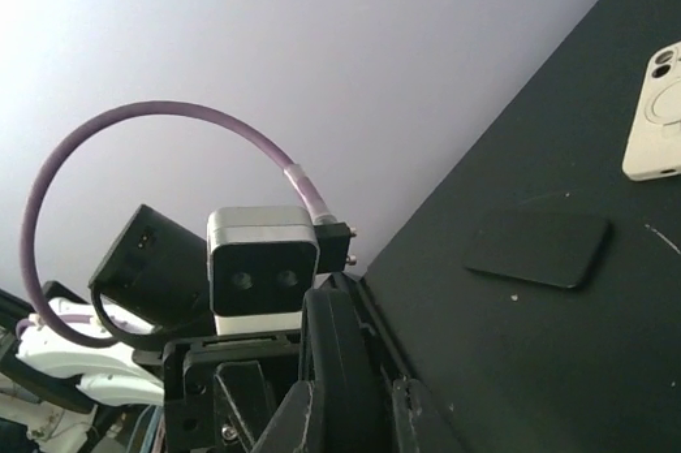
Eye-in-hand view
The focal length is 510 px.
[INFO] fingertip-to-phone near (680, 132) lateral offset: Right: 26.4cm
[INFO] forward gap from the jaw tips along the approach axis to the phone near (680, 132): 33.7cm
